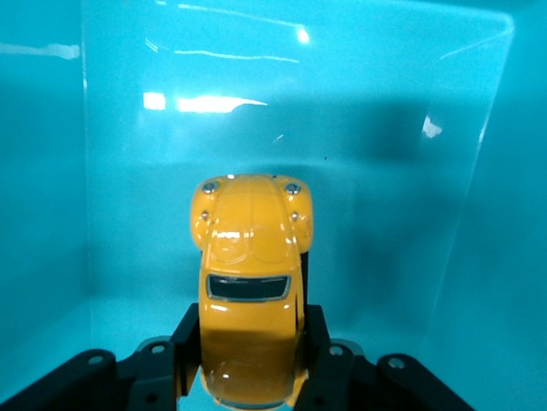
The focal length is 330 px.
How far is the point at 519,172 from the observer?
0.545 ft

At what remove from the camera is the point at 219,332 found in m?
0.120

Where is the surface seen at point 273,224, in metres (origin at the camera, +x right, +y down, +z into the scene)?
(-0.001, 0.006, 0.120)

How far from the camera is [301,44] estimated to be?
168mm

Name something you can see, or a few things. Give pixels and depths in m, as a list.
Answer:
- yellow beetle car (252, 282): 0.117 m

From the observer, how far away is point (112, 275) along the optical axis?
0.673 ft

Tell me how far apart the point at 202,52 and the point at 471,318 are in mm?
210

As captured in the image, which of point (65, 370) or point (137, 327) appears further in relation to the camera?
point (137, 327)

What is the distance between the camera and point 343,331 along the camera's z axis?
0.214 m

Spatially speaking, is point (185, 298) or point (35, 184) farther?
point (185, 298)

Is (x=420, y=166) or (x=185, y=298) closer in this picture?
(x=420, y=166)

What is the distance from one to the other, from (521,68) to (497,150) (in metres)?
0.041

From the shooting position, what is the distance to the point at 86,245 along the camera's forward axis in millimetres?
197

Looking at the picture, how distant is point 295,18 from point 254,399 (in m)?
0.174

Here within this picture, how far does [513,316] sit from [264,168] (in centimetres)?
15.1

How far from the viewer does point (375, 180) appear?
0.187m

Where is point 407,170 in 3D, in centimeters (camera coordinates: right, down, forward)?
(7.4, -2.2, 18.6)

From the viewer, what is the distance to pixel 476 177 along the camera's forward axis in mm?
186
